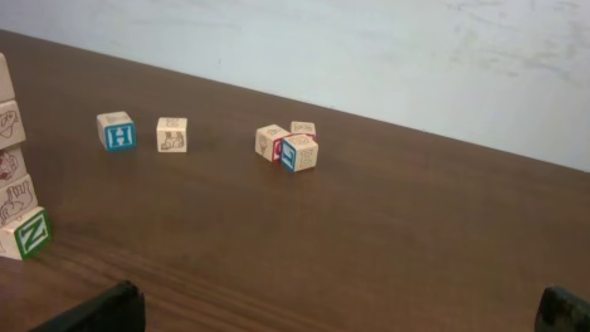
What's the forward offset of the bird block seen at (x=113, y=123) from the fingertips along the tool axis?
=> Around 34.0 cm.
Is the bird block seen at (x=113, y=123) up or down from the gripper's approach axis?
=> Down.
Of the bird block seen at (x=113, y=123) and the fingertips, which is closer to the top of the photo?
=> The bird block seen at (x=113, y=123).
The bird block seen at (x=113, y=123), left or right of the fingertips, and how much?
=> Left 24.5 cm.
